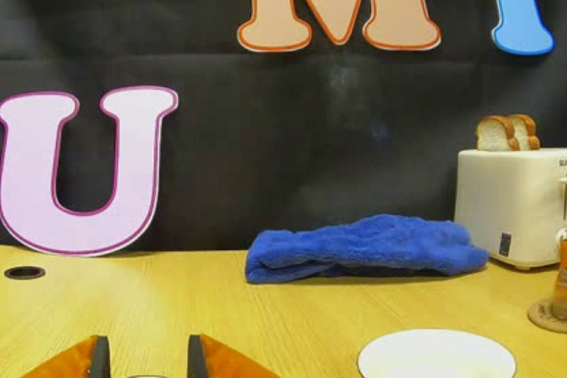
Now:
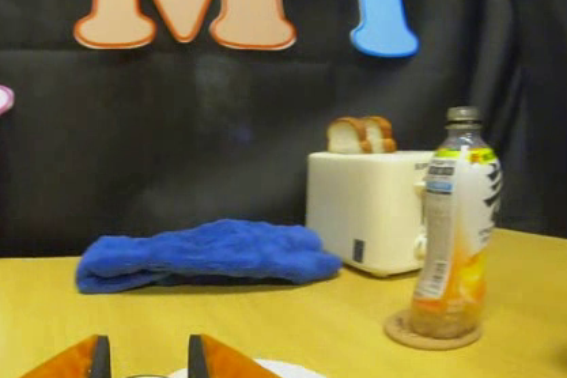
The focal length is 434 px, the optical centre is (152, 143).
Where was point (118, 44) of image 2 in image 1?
[279, 47]
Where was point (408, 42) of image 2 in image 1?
[544, 39]
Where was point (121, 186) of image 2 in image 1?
[283, 184]
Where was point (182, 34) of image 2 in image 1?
[337, 37]
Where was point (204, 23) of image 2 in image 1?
[357, 26]
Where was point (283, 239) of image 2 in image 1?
[437, 233]
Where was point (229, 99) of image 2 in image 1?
[379, 99]
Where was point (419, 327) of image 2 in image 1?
[561, 313]
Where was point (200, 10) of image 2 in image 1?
[352, 13]
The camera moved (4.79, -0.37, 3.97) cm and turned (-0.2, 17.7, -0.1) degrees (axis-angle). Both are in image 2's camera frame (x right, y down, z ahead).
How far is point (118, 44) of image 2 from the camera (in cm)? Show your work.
Match in image 1: (279, 47)
Lens distortion: too large to triangulate
Estimated depth ≈ 69.0 cm
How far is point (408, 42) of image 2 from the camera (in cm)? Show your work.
Match in image 1: (544, 39)
Lens distortion: too large to triangulate
Estimated depth ≈ 81.4 cm
